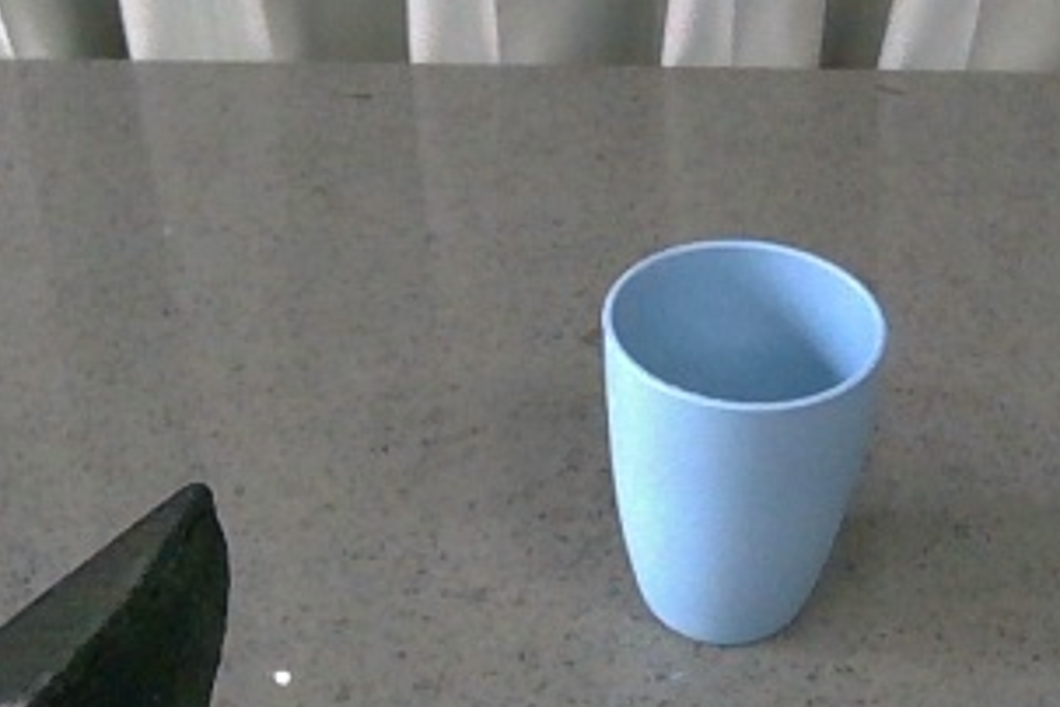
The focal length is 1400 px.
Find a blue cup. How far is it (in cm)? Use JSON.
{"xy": [743, 432], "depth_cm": 35.6}
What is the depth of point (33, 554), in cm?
43.8
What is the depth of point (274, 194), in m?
0.631
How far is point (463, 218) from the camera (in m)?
0.617
